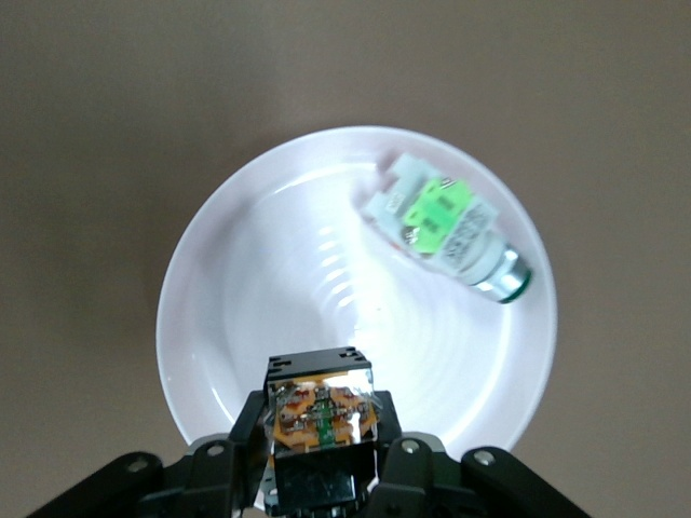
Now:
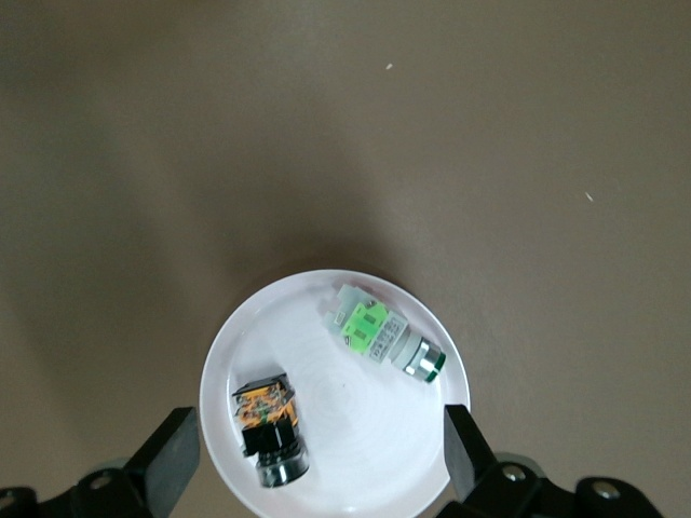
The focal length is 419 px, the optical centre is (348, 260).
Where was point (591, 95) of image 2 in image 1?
out of view
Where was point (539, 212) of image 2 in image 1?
[644, 136]
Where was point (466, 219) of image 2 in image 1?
[567, 118]
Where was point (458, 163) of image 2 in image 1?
[575, 42]
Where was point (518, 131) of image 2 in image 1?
[650, 27]
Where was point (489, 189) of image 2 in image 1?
[601, 89]
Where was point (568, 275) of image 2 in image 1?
[653, 222]
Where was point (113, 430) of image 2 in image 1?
out of view
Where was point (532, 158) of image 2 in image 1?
[655, 67]
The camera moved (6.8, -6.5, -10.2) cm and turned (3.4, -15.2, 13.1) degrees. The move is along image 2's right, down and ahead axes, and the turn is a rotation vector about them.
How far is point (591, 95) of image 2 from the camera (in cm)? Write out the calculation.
Same point in image 1: out of view, so can't triangulate
Estimated depth ≈ 28.6 cm
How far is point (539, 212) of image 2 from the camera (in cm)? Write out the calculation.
Same point in image 1: (644, 136)
Lens distortion: small
Without the rotation = (644, 136) rotated by (-3.4, 15.2, -13.1) degrees = (796, 41)
Disparity in x = 796 - 539 = 257 px
Pixels from centre = 796 - 348 = 448 px
Depth = (focal length · move right - pixels from centre · move ahead) / disparity = (419 · 6.8 - 448 · (-10.2)) / 257 = (2849.2 - (-4569.6)) / 257 = 7418.8 / 257 = 28.9 cm
